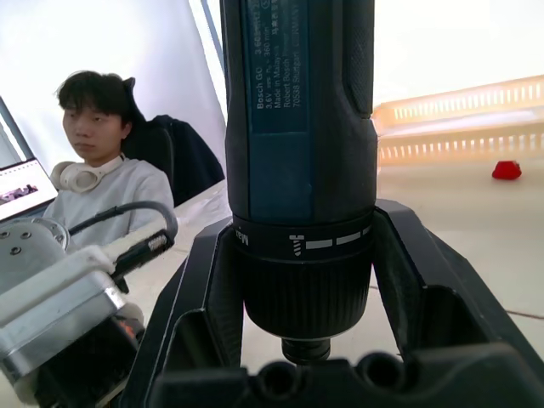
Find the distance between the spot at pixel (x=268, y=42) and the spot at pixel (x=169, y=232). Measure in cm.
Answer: ~10.6cm
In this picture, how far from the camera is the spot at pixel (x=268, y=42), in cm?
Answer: ~6.5cm
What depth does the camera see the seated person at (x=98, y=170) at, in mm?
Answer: ~873mm
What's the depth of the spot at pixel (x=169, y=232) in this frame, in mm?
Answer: ~150mm
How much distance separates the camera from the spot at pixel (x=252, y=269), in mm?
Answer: ~81mm
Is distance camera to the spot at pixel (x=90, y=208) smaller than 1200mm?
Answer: yep
